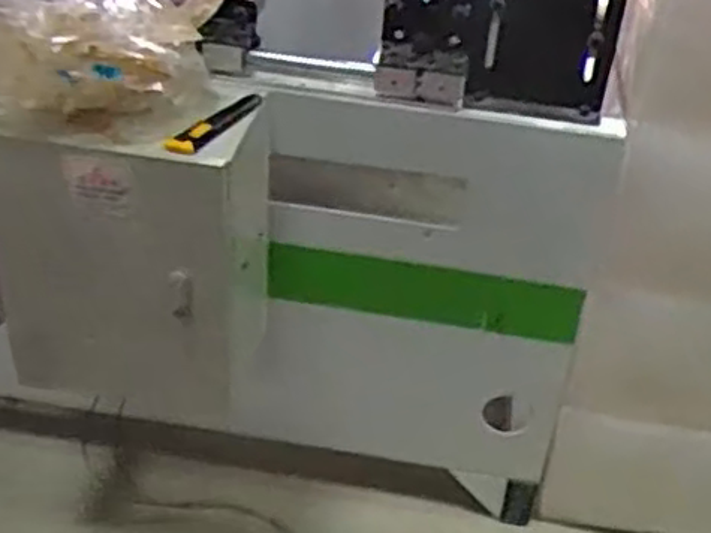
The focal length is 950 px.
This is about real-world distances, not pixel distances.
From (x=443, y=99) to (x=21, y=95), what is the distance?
49.5 cm

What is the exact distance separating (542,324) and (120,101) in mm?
658

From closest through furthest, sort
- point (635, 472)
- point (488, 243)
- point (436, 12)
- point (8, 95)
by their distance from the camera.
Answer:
point (8, 95), point (436, 12), point (488, 243), point (635, 472)

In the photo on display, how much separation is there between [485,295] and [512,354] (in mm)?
112

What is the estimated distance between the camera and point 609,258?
4.236ft

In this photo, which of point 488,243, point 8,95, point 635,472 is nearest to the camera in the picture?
point 8,95

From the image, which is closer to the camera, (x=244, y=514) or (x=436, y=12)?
(x=436, y=12)

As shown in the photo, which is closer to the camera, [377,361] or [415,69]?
[415,69]

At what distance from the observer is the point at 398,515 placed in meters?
1.539

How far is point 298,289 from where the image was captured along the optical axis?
1372mm

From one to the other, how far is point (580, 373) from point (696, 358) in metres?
0.169

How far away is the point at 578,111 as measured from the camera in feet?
3.858

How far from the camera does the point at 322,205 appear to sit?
1.307m

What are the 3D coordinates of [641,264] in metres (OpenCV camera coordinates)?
(0.393, -0.003, 1.296)

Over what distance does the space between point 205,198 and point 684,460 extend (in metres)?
0.860

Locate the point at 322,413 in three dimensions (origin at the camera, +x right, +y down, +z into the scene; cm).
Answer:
(-5.1, 23.0, 149.4)

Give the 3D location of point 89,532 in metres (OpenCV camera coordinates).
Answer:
(-0.411, 0.410, 1.492)

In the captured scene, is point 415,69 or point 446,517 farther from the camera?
point 446,517

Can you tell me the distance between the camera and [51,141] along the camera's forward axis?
42.09 inches

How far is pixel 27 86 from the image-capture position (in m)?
1.037

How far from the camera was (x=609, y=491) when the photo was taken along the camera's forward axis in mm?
1535

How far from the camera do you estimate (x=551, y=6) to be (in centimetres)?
112.4

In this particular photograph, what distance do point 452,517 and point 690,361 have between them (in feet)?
1.637
